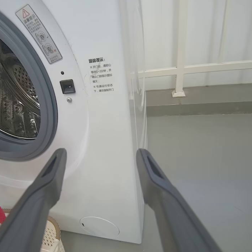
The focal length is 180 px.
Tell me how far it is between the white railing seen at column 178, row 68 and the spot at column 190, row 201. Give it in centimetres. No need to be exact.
63 centimetres
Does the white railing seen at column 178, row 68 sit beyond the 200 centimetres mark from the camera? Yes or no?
no
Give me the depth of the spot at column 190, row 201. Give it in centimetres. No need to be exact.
58 centimetres
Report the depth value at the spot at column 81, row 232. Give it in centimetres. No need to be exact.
48 centimetres
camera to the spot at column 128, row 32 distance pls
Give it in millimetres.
213 millimetres
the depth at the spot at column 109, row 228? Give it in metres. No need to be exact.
0.43 metres
